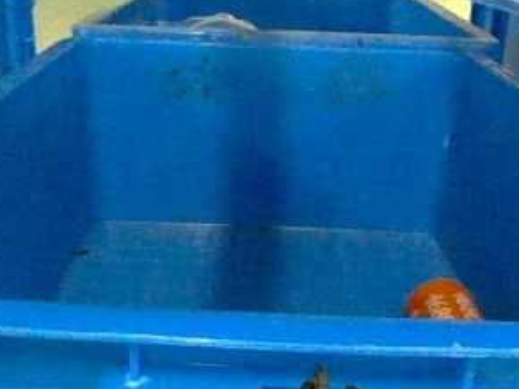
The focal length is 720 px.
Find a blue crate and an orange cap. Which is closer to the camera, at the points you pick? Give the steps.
Blue crate: at (196, 327), depth ~ 17.3 cm
Orange cap: at (441, 301), depth ~ 42.1 cm
Compare the depths: 17.3 < 42.1
Closer: blue crate
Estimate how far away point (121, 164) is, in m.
0.585
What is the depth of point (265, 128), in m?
0.574
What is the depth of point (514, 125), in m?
0.438
